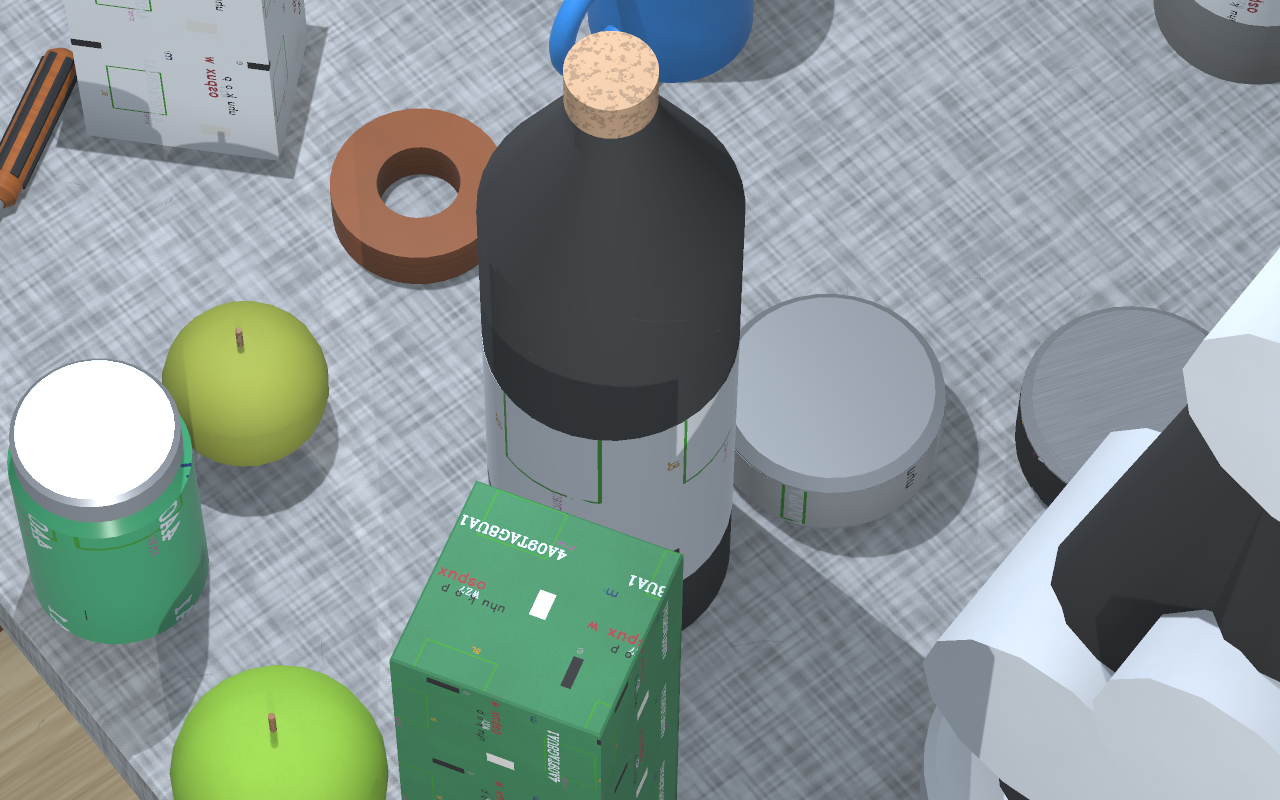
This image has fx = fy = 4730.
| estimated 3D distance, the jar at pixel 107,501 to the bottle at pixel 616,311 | 0.7 feet |
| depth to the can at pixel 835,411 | 5.7 feet |
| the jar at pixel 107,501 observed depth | 5.4 feet |
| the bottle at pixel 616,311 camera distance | 5.0 feet |
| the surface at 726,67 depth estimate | 6.1 feet |
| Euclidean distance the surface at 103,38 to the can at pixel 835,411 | 1.0 feet |
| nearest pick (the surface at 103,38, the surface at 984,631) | The surface at 984,631 |
